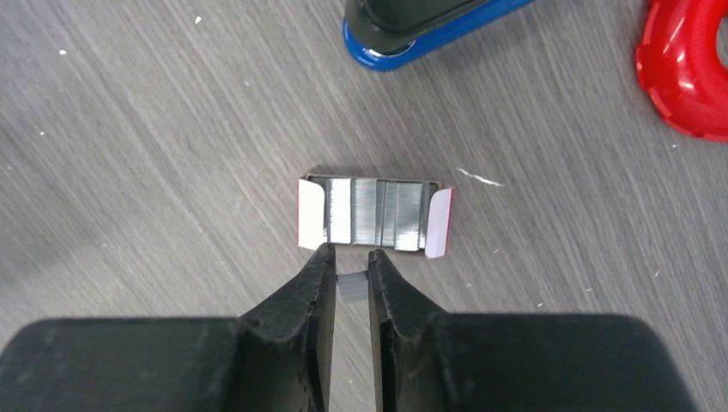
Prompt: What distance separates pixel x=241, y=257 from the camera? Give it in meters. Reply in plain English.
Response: Measured from the camera, pixel x=241, y=257 is 0.211 m away.

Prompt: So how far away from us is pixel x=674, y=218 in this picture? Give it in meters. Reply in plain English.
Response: The z-distance from the camera to pixel x=674, y=218 is 0.192 m.

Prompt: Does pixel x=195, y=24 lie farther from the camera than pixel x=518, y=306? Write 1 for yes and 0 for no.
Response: 0

